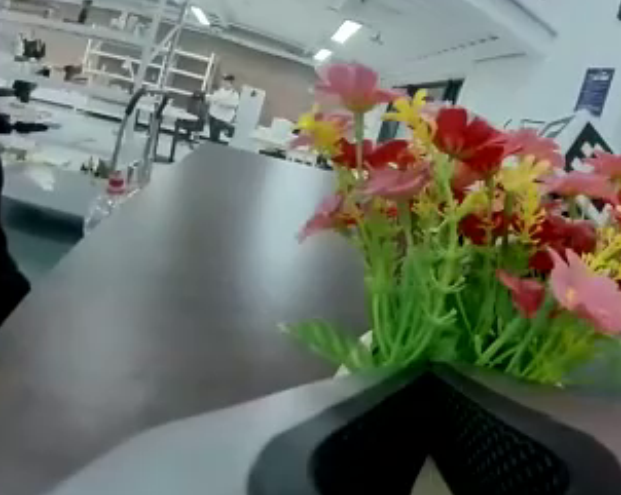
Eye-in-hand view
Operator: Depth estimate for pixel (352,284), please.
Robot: 0.37 metres.
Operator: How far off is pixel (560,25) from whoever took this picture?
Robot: 1.87 metres.
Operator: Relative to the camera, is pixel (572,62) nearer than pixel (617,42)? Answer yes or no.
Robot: No.
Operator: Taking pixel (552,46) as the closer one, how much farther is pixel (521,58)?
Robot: 0.42 metres.
